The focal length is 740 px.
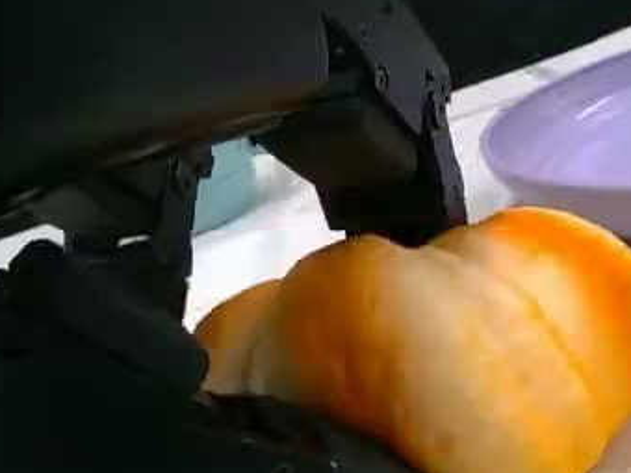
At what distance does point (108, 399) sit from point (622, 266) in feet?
0.311

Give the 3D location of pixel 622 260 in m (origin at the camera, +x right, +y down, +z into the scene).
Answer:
(0.057, 0.005, 0.133)

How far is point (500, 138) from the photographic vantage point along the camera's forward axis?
0.254 m

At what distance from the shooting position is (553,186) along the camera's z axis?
204mm

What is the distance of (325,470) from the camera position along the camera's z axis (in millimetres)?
94

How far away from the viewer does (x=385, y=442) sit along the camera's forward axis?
0.110 m

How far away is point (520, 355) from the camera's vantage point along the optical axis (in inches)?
4.53

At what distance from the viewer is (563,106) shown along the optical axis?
0.285 metres

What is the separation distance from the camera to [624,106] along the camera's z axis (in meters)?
0.292

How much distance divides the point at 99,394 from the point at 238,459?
1.9cm

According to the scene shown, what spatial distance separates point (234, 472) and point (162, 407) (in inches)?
0.49

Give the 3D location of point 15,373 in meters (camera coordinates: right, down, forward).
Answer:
(-0.033, 0.015, 0.081)

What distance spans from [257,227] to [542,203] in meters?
0.184

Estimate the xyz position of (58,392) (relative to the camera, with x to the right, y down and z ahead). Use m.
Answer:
(-0.029, 0.018, 0.083)

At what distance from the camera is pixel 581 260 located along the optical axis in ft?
0.427

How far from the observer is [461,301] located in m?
0.116

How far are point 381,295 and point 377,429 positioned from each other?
21 mm

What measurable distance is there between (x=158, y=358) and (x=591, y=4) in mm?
817
